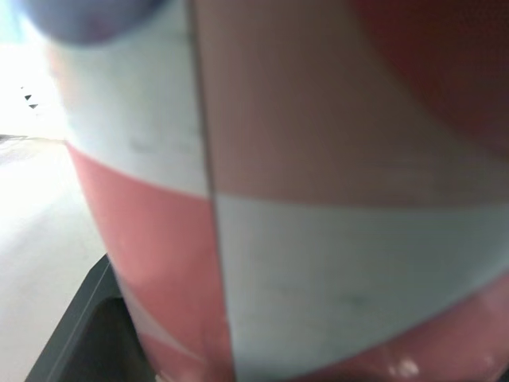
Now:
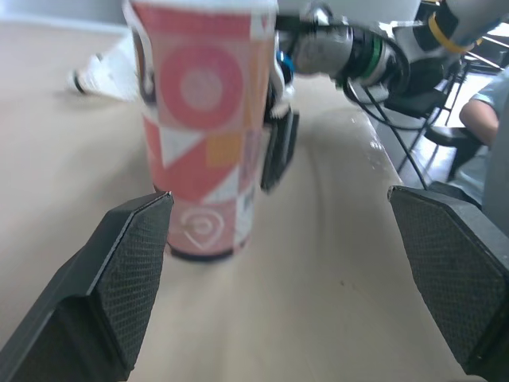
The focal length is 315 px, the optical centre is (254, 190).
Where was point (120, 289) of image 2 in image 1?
on the gripper
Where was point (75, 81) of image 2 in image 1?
out of view
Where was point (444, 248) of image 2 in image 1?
on the gripper
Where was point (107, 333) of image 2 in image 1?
on the gripper
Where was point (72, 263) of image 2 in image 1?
on the gripper
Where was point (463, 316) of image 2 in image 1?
on the gripper
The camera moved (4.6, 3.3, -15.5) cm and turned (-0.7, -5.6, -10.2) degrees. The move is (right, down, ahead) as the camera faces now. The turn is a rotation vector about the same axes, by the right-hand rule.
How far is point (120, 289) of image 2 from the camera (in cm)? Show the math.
Match in image 1: it moves with the camera, so can't triangulate
Depth by eye ≈ 6.3 cm
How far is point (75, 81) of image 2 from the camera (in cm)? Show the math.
Match in image 1: out of view, so can't triangulate
Depth by eye ≈ 36.3 cm
